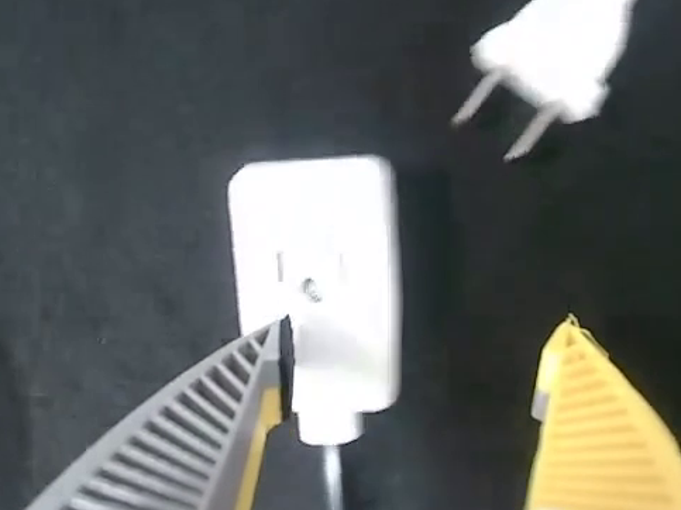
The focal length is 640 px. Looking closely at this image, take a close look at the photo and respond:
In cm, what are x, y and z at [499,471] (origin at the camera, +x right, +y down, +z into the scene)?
(3.5, 4.8, 14.4)

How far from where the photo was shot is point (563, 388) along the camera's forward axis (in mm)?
107

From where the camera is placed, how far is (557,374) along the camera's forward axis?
11.2cm

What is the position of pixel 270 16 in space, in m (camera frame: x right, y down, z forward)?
(-0.016, -0.055, 0.145)

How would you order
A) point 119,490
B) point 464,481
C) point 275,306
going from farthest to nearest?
point 464,481 > point 275,306 > point 119,490

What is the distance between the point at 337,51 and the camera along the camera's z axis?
5.65 inches

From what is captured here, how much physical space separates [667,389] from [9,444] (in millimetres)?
153

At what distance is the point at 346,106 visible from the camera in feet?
0.472

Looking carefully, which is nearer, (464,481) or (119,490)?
(119,490)

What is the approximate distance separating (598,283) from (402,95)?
0.192 feet

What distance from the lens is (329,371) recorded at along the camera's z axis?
12.2 cm

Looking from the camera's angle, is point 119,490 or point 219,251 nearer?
point 119,490

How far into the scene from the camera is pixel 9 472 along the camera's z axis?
0.159 m

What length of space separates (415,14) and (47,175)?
0.095m

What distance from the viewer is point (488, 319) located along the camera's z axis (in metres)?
0.142

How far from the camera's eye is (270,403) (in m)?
0.111

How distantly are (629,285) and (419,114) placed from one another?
58 mm
